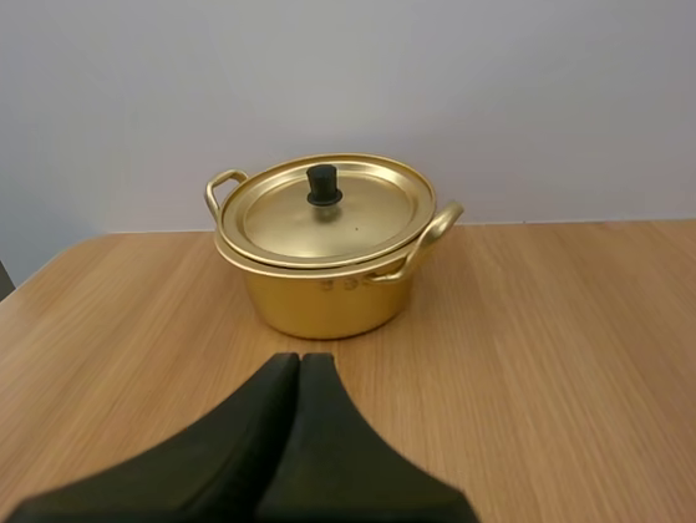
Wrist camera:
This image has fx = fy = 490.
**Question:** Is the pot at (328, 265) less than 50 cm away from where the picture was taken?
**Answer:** yes

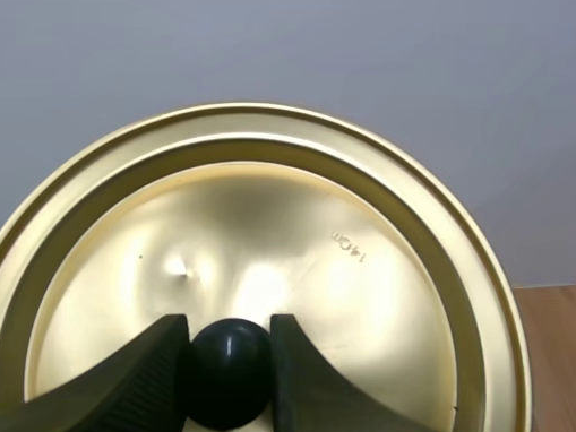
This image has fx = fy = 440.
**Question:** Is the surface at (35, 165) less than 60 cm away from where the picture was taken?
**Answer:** yes

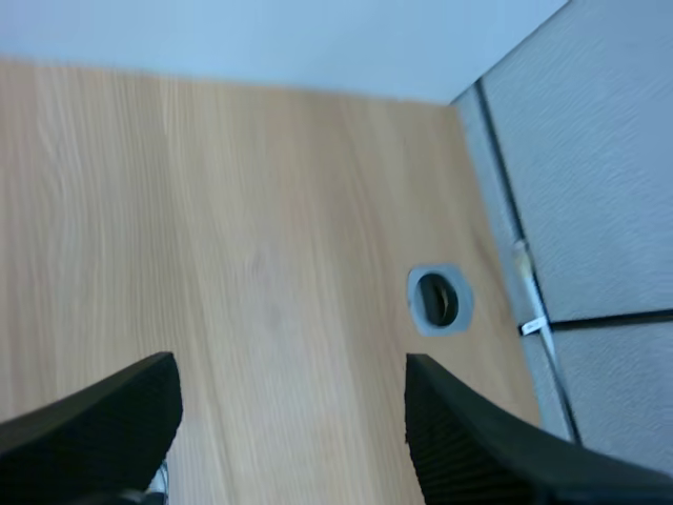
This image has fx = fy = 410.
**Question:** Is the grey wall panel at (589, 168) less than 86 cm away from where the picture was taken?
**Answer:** yes

